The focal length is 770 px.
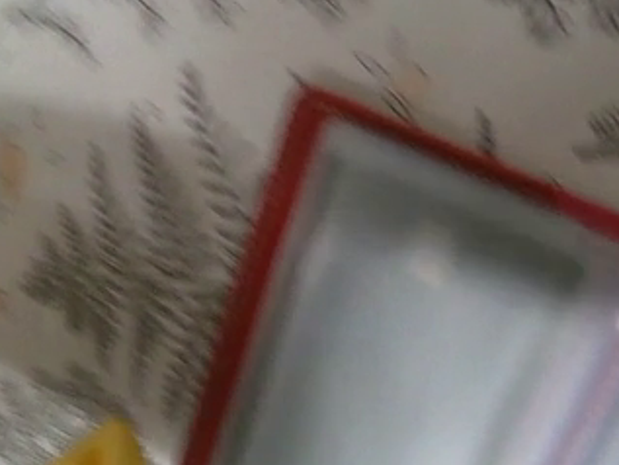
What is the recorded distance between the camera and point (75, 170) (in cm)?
20.6

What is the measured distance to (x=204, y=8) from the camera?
0.18 meters

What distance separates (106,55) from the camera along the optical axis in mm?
195

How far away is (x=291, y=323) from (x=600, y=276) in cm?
6.9

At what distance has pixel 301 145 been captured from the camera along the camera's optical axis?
16.8cm

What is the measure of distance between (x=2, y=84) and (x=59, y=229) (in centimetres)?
4.5

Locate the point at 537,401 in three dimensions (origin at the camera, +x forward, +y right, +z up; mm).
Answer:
(146, 44, -33)

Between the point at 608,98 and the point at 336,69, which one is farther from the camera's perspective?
the point at 336,69

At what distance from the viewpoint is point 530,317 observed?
0.479 ft

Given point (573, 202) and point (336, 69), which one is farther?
point (336, 69)

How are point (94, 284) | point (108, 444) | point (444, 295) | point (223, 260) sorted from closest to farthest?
point (108, 444), point (444, 295), point (223, 260), point (94, 284)

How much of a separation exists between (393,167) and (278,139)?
0.03 m

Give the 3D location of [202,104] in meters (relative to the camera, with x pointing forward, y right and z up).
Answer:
(0.182, -0.025, 0.030)

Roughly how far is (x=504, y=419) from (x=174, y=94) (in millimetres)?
106

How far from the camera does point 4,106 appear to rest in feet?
0.71

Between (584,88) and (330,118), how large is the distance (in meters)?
0.05

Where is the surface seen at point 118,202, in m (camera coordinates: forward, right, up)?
(0.199, -0.050, 0.008)

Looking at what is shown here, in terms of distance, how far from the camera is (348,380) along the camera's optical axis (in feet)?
0.55

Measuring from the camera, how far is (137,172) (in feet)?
0.64

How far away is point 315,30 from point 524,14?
4.4 centimetres

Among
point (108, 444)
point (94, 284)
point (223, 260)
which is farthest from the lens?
point (94, 284)

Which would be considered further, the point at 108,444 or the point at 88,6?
the point at 88,6

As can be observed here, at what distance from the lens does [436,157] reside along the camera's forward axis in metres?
0.15
